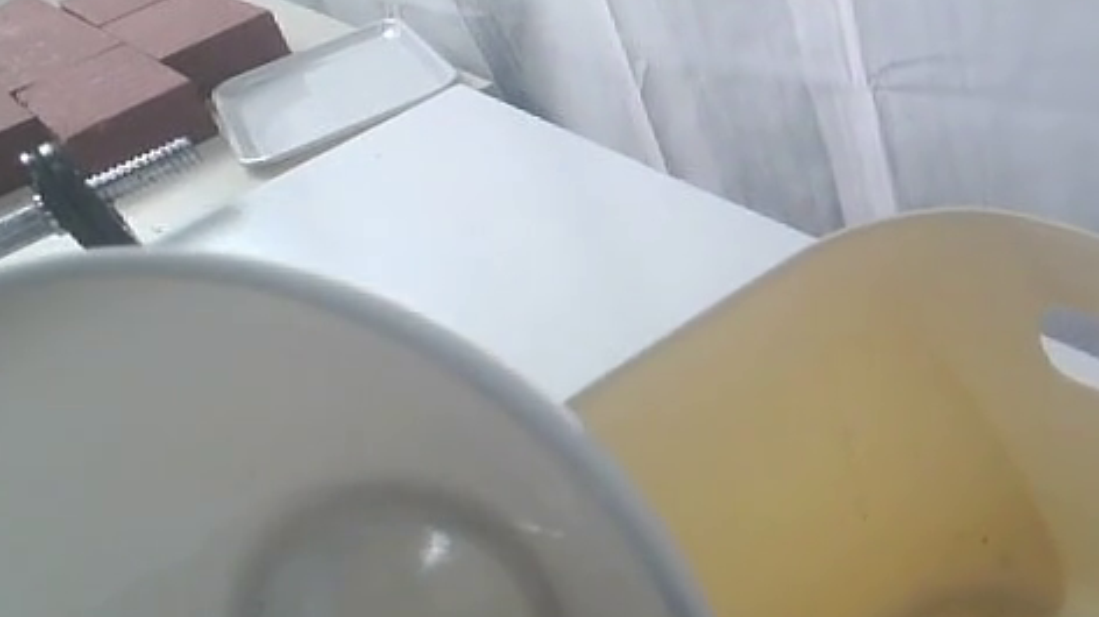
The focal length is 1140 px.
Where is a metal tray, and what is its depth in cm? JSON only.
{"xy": [334, 91], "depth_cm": 96.6}
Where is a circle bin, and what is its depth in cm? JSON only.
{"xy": [1020, 527], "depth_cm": 37.4}
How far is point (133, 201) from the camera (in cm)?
89.0
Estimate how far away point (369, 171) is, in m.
0.799
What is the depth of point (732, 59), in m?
0.662
